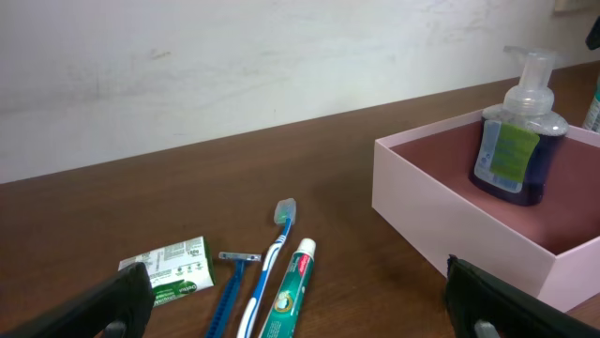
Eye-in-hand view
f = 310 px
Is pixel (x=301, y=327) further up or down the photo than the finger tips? down
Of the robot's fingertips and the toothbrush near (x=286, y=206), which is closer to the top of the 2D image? the toothbrush near (x=286, y=206)
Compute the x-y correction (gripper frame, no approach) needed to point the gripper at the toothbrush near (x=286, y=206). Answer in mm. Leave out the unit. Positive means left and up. [+17, -135]
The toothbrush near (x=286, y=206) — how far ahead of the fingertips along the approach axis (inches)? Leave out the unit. 9.9
